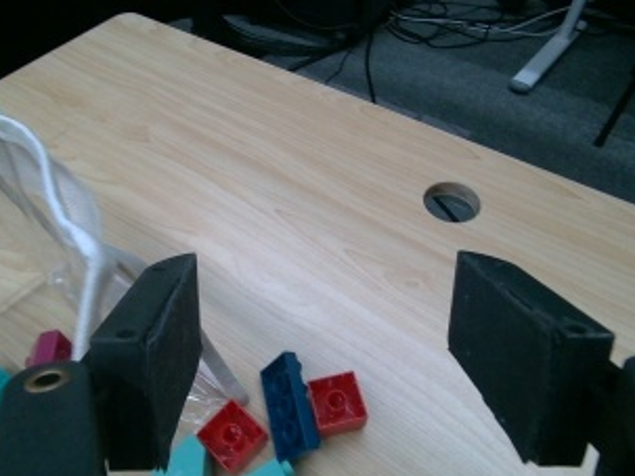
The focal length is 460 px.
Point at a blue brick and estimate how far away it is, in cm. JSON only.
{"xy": [292, 426], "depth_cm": 28.1}
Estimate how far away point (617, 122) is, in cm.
139.7
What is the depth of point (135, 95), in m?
0.532
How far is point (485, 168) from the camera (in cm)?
42.7
